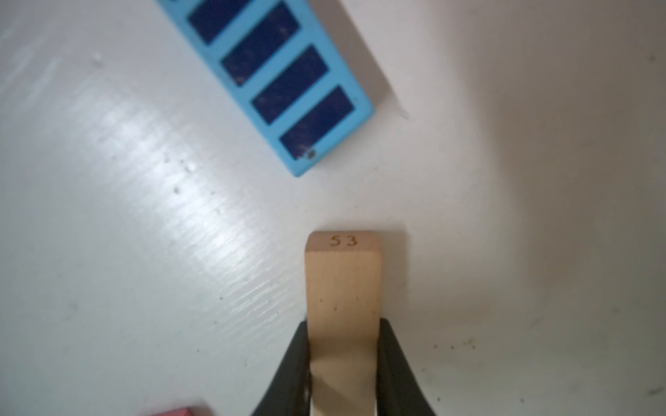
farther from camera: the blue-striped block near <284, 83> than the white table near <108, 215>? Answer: No
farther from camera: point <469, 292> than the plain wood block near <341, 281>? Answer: Yes
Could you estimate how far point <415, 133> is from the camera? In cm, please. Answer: Depth: 7.9 centimetres.
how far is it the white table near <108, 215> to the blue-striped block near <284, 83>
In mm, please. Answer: roughly 78 millimetres
